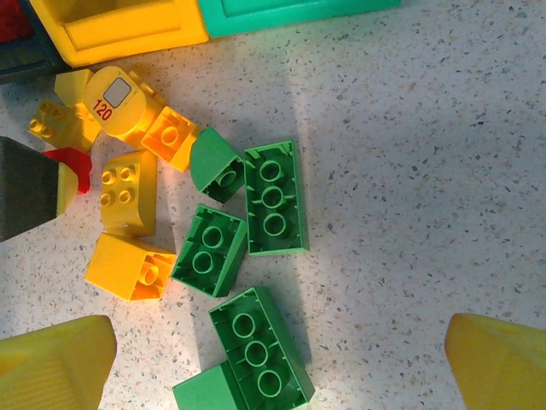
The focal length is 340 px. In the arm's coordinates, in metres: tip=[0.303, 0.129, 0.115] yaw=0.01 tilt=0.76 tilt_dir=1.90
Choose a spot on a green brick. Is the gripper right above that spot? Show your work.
Green brick: at (207, 265)
Spot straight below the gripper: (331, 313)
Offset right in the picture ~ -0.073 m
Offset up in the picture ~ 0.028 m
Picture right, in the arm's axes = (cos(yaw), sin(yaw)) = (cos(0.01), sin(0.01)) = (1.000, 0.010)
Picture up, in the arm's axes = (-sin(yaw), cos(yaw)) = (-0.010, 1.000)
Move = offset right * picture right + offset up * picture up = -0.073 * (1.000, 0.010) + 0.028 * (-0.010, 1.000) = (-0.073, 0.027) m
Target = tip + move = (0.303, 0.129) + (-0.073, 0.027) = (0.230, 0.156) m
Length of the move = sqrt((-0.073)**2 + 0.027**2) = 0.078 m
Lined up (within 0.02 m)? 0.078 >= 0.02, so no
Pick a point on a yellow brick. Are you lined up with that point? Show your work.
Yellow brick: at (130, 175)
Spot straight below the gripper: (331, 313)
Offset right in the picture ~ -0.127 m
Offset up in the picture ~ 0.088 m
Picture right, in the arm's axes = (cos(yaw), sin(yaw)) = (cos(0.01), sin(0.01)) = (1.000, 0.010)
Picture up, in the arm's axes = (-sin(yaw), cos(yaw)) = (-0.010, 1.000)
Move = offset right * picture right + offset up * picture up = -0.127 * (1.000, 0.010) + 0.088 * (-0.010, 1.000) = (-0.128, 0.087) m
Target = tip + move = (0.303, 0.129) + (-0.128, 0.087) = (0.175, 0.216) m
Length of the move = sqrt((-0.128)**2 + 0.087**2) = 0.155 m
Lined up (within 0.02 m)? 0.155 >= 0.02, so no
